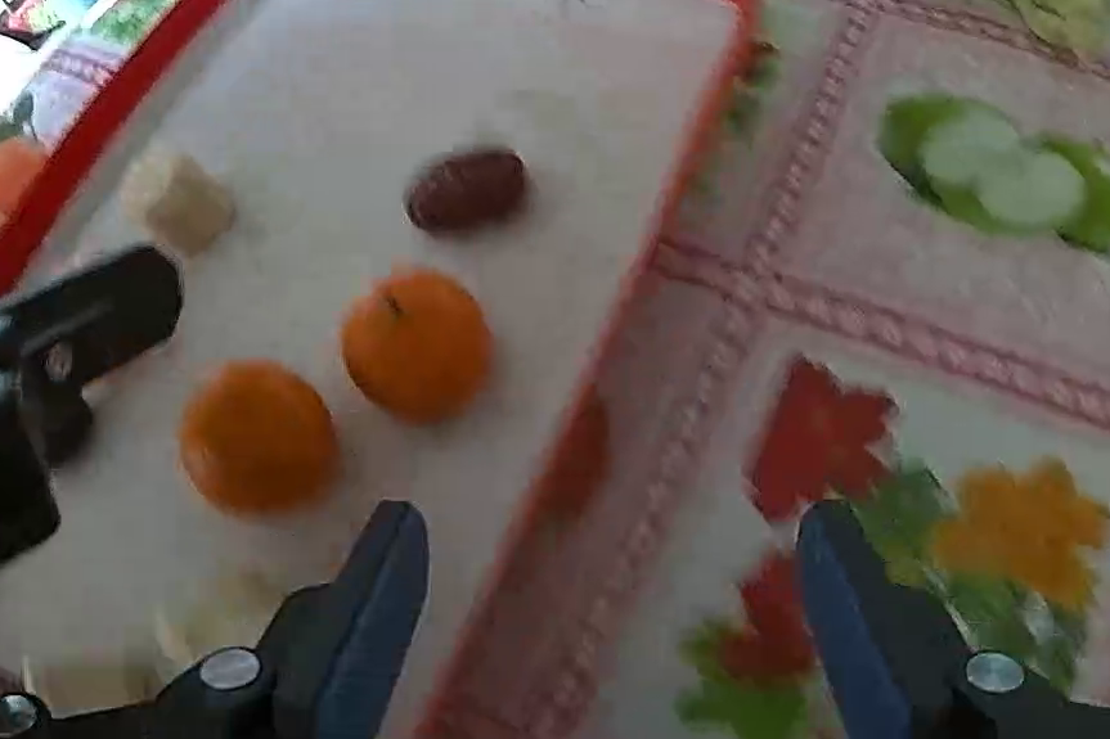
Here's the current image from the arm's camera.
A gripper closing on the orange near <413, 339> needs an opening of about 3.3 centimeters.
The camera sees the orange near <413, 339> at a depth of 16.9 centimeters.
